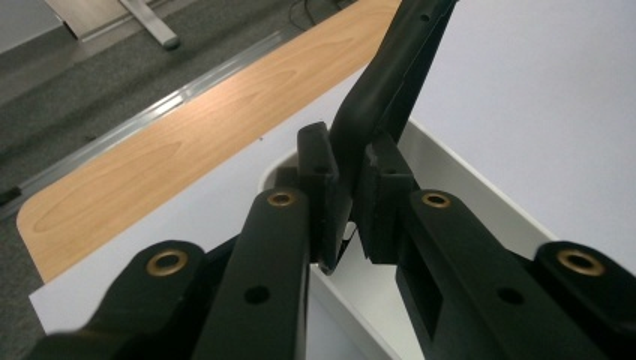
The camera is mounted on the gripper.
Measure how far pixel (458, 32) and pixel (216, 75) are from each other. Give it in centimeters. No need to be exact. Write numbers in words. one hundred twelve centimetres
hey which is further back, pixel (27, 132) or pixel (458, 32) pixel (27, 132)
In this picture, how far from the camera is pixel (372, 212), in centimeters? No need to be exact. Write numbers in words. nine centimetres
how far away is pixel (291, 240) from pixel (27, 132)
Give it in centimeters. No need to be exact. Write numbers in words. one hundred fifty-two centimetres
